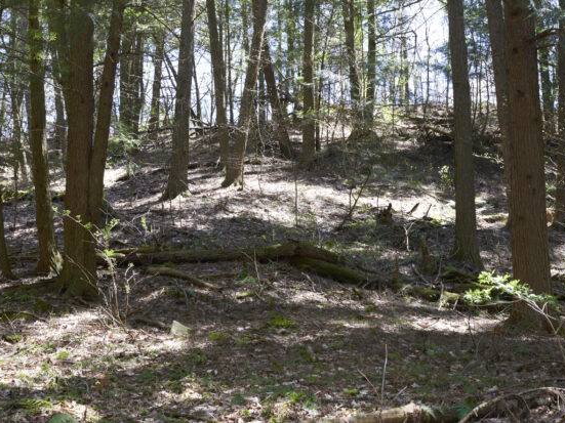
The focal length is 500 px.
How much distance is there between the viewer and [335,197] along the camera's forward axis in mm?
16527

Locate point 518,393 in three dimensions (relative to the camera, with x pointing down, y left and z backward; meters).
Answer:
(1.44, -1.86, -3.94)

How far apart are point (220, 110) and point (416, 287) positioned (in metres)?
9.73

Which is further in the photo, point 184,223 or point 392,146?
point 392,146

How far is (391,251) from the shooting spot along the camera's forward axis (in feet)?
41.0

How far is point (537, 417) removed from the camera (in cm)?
421

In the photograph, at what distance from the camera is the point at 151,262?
31.8 feet

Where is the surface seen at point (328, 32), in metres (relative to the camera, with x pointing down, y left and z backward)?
(-6.51, -1.67, -18.03)

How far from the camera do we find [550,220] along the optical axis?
16241mm

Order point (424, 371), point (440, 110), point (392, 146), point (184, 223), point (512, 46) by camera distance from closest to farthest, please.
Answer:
point (424, 371) → point (512, 46) → point (184, 223) → point (392, 146) → point (440, 110)

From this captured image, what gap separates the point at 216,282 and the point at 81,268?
251 cm

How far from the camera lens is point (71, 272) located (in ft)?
26.0

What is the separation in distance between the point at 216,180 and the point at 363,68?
601 centimetres

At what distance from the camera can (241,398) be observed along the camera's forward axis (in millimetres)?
4863

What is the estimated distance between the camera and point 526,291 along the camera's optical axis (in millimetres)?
4866

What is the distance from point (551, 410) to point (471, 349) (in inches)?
93.0

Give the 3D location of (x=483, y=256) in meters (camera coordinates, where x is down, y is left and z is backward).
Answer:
(1.15, -5.12, -12.76)

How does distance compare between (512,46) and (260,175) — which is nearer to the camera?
(512,46)

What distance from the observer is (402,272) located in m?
10.9

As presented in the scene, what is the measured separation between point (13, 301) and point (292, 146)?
14.8 m

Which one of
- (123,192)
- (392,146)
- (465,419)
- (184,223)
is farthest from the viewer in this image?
(392,146)

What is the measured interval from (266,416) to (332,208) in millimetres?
11160

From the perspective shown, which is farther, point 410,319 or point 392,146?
point 392,146
